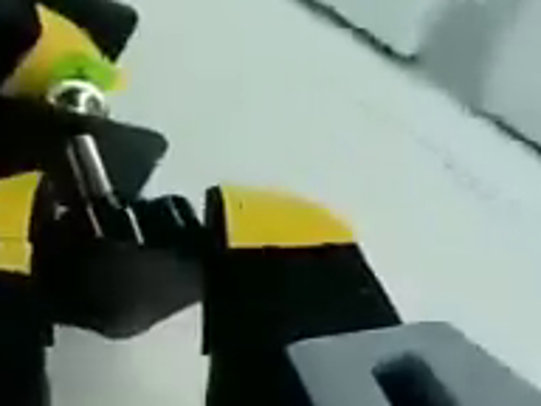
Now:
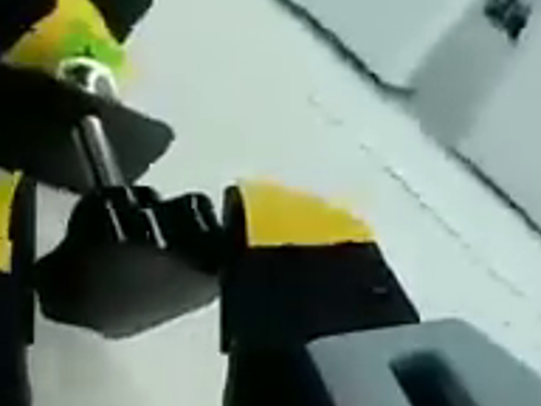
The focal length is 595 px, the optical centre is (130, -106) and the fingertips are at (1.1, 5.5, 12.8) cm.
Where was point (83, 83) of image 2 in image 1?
[74, 104]
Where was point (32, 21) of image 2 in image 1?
[21, 53]
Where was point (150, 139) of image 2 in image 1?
[144, 149]
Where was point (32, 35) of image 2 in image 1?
[25, 65]
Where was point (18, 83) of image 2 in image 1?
[15, 110]
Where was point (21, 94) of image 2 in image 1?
[19, 120]
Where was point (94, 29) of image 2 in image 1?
[85, 51]
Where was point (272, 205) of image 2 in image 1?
[252, 207]
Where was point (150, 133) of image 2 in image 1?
[143, 144]
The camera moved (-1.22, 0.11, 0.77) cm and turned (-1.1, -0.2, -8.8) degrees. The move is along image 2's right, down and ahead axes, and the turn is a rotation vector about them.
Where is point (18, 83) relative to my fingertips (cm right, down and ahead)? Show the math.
Same point in image 1: (15, 110)
Lens distortion: too large to triangulate
Depth: about 14.0 cm
Right of the camera: about -2.8 cm
Down from the camera: about 4.7 cm
Offset = (right, down, depth) - fingertips = (-2.8, 4.7, 14.0) - (1.1, 5.5, 12.8) = (-3.9, -0.8, 1.2) cm
Between the fingers? maybe
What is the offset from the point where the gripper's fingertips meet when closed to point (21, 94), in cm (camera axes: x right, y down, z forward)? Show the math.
Same point in image 1: (19, 120)
Lens distortion: too large to triangulate
Depth: about 14.0 cm
Right of the camera: about -2.7 cm
Down from the camera: about 5.0 cm
Offset = (right, down, depth) - fingertips = (-2.7, 5.0, 14.0) - (1.1, 5.5, 12.8) = (-3.8, -0.5, 1.2) cm
Between the fingers? maybe
